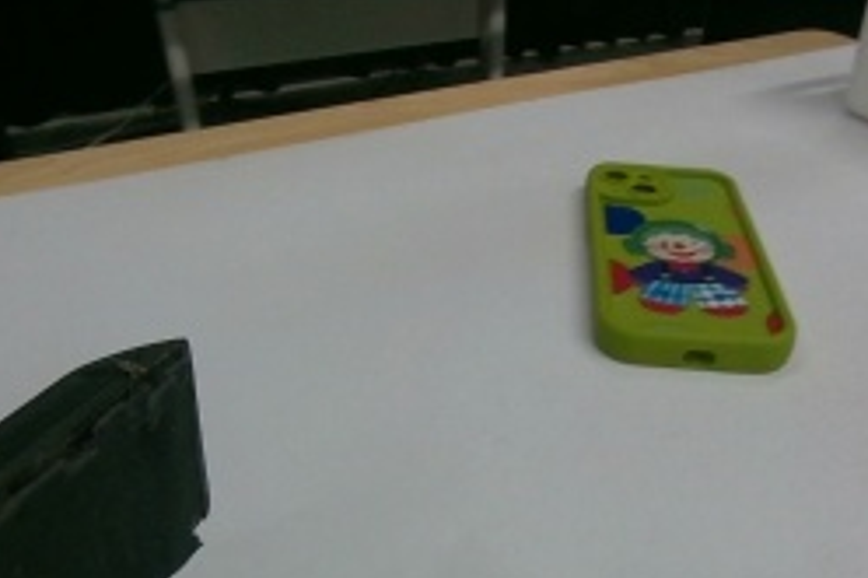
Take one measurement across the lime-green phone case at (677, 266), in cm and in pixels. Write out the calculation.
True size ≈ 7.5 cm
Endpoints: (593, 266), (768, 266)
Apparent size = 768 − 593 = 175 px
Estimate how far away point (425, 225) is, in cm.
35.9
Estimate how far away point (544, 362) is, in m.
0.281
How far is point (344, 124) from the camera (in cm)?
50.4
